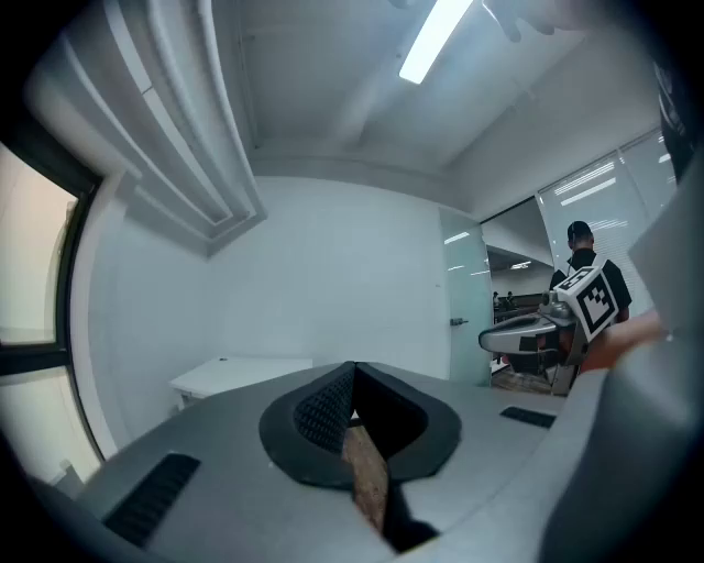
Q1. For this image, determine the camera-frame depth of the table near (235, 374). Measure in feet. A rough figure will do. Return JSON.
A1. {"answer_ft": 3}

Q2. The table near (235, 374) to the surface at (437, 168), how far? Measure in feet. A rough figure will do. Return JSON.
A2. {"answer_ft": 12}

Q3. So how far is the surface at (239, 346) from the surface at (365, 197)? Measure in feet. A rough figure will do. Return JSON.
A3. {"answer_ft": 6}

